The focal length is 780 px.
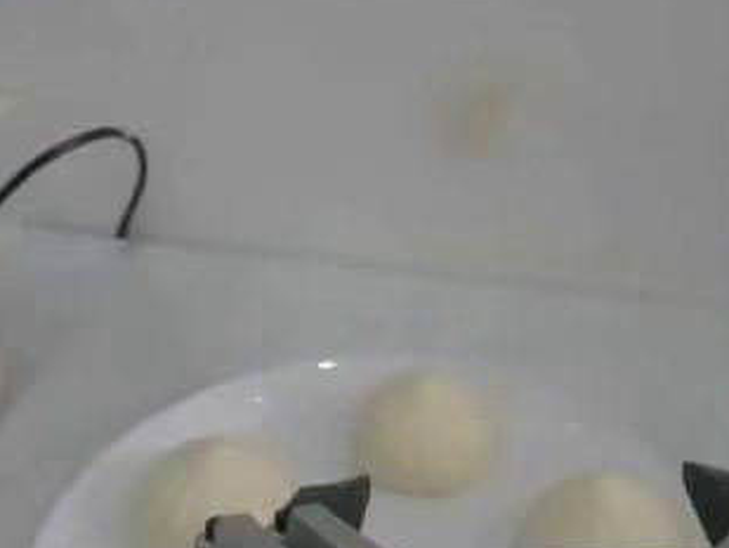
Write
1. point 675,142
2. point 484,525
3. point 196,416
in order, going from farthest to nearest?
1. point 675,142
2. point 196,416
3. point 484,525

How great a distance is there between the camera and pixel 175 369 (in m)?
0.58

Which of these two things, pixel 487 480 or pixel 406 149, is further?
pixel 406 149

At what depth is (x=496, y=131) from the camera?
0.64 m

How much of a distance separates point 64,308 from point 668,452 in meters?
0.47

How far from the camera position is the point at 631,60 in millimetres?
597

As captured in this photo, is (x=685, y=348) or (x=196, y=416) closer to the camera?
(x=196, y=416)

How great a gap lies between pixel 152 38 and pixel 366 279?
260 millimetres

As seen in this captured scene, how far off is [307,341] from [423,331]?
0.320ft

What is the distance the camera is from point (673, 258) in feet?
2.13

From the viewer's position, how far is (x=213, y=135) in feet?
2.25

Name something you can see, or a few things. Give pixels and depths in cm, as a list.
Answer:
- baozi [423,428]: 44.7 cm

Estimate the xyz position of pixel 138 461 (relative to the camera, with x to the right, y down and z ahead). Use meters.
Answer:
(-0.122, 0.104, 0.450)

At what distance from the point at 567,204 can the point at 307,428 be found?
30.4 cm

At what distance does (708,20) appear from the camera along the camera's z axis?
1.884ft

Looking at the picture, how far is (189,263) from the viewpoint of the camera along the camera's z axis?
0.73 metres

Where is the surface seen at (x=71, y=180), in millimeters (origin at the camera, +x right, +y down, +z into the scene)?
(-248, -79, 725)

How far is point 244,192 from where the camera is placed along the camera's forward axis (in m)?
0.70
